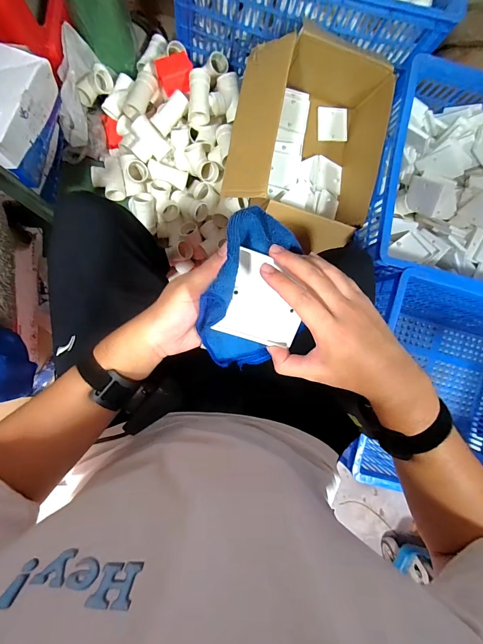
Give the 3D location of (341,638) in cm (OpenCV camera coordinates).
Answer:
(5.8, 18.6, 18.9)

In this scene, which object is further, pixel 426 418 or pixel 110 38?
pixel 110 38

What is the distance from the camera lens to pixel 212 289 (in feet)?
0.861

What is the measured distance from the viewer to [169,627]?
177mm

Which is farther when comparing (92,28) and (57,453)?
(92,28)

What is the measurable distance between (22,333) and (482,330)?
1429 mm

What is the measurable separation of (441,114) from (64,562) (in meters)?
1.062

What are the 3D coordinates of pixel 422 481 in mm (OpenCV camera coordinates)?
(172, 151, 306)

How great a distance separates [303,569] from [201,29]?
3.575 ft

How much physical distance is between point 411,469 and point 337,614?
0.154 m

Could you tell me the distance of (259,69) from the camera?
690 millimetres

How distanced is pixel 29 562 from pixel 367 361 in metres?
0.279

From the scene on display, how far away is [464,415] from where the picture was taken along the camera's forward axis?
1.154 m

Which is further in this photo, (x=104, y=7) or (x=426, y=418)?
(x=104, y=7)

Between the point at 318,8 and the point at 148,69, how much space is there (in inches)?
17.67

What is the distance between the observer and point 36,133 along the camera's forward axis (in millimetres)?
722

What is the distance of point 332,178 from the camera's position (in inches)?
34.71

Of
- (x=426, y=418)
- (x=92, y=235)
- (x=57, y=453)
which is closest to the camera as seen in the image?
(x=426, y=418)

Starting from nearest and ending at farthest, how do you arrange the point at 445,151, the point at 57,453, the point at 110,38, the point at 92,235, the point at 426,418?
the point at 426,418
the point at 57,453
the point at 92,235
the point at 445,151
the point at 110,38

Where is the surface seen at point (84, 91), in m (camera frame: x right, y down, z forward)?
(-0.419, -0.614, 0.856)

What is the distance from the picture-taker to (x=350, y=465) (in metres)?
0.691

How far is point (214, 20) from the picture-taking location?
0.777m

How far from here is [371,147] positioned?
0.779 meters
